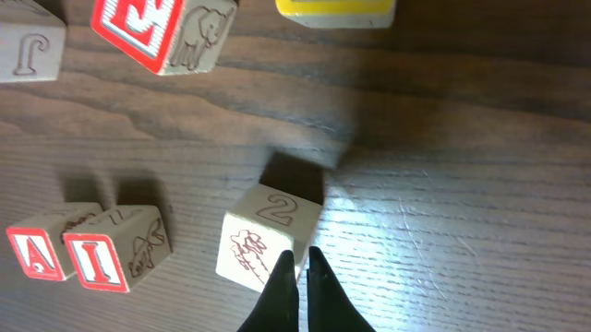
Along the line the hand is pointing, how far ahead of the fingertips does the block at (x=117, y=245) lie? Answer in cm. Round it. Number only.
3
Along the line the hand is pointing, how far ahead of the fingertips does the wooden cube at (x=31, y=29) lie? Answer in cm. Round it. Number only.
6
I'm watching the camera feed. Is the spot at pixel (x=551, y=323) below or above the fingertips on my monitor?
Below
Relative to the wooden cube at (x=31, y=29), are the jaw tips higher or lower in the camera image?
Lower
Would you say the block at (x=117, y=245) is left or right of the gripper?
left
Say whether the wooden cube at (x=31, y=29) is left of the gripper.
Yep
